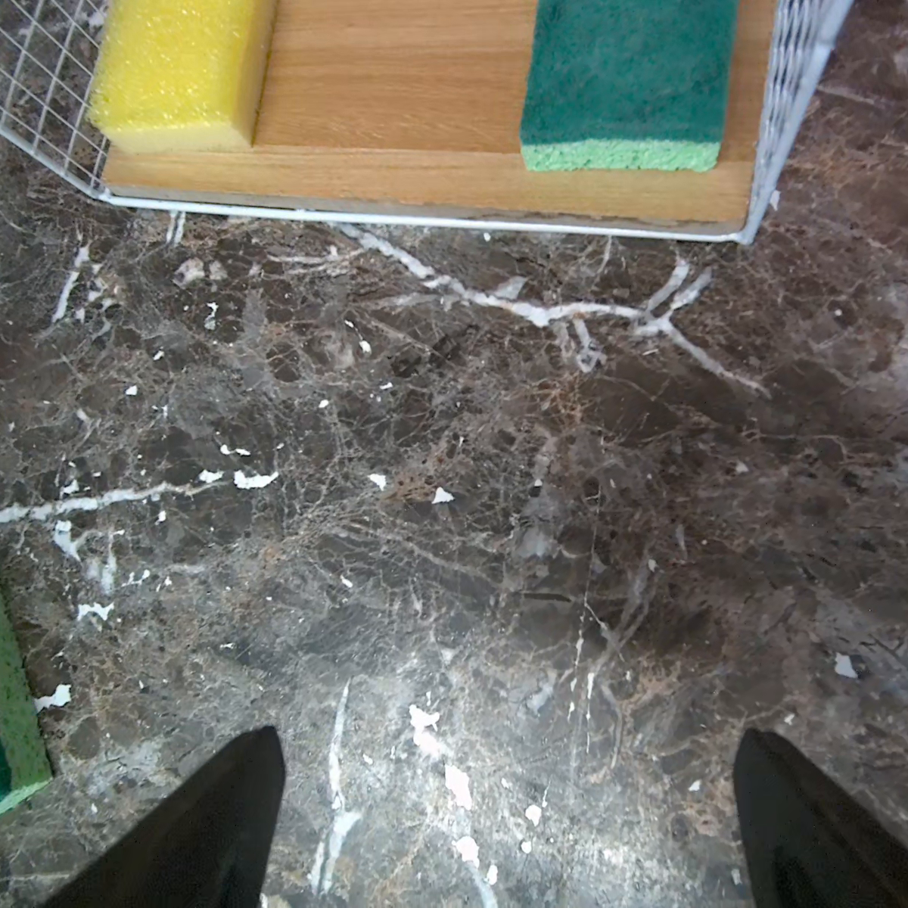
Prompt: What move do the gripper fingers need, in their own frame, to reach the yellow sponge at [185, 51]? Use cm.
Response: 13.9 left, 13.9 up and 20.6 forward

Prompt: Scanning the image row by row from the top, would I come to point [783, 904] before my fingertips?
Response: no

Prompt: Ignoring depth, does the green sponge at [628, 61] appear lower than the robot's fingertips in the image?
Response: no

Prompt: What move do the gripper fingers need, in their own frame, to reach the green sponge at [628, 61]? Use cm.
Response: 4.1 right, 12.6 up and 15.2 forward

